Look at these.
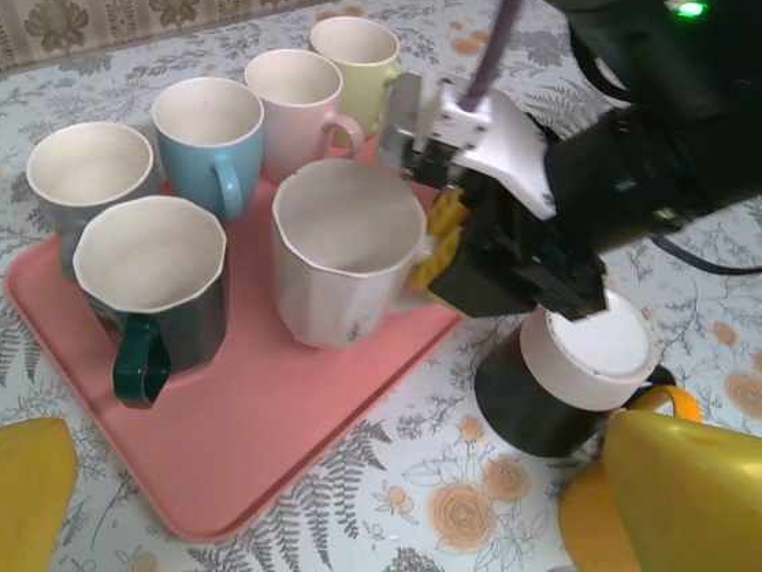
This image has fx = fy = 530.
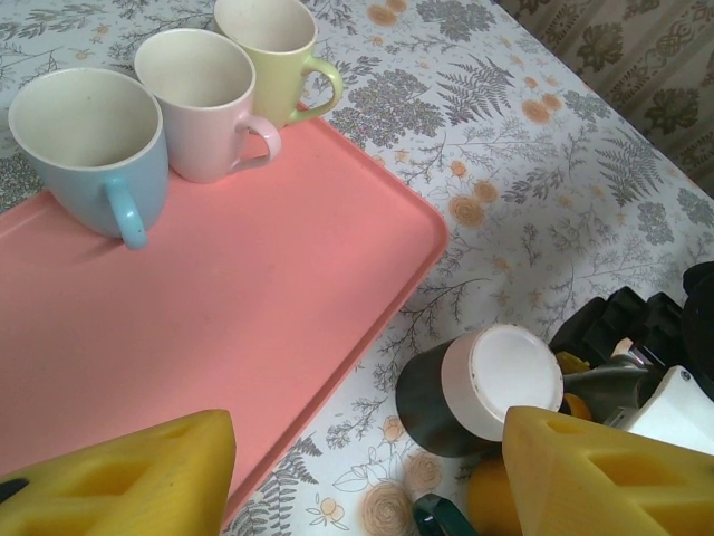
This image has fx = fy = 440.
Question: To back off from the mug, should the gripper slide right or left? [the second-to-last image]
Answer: right

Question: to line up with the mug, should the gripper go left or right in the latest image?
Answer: left

